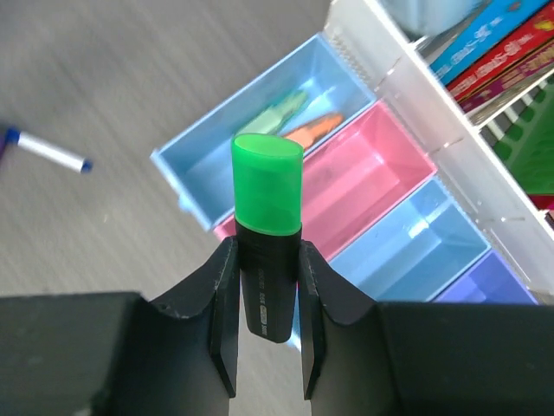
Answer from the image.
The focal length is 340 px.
Could you tell me whether the mint highlighter at (266, 160) would fit into a gap 1 centimetre wide?
nope
Which is farther out, the mint highlighter at (266, 160) or the light blue tray at (193, 162)? Tell me briefly.
The light blue tray, it's more distant.
What's the z-distance of the purple tray at (489, 282) from the camera? No need to be exact. Tell me briefly.
That's 30 centimetres.
